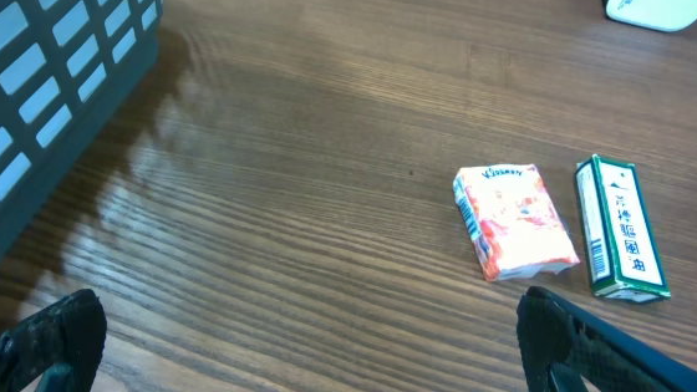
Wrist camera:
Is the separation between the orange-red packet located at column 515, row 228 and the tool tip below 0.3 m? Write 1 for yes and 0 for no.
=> 1
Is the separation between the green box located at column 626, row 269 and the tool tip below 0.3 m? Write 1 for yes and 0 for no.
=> 1
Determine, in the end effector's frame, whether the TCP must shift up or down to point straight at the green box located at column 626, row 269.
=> down
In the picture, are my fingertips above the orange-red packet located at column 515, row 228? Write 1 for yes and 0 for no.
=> 0
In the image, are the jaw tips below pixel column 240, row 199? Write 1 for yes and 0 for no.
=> 1
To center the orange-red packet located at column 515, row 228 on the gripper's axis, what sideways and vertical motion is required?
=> right: 0.123 m, down: 0.067 m
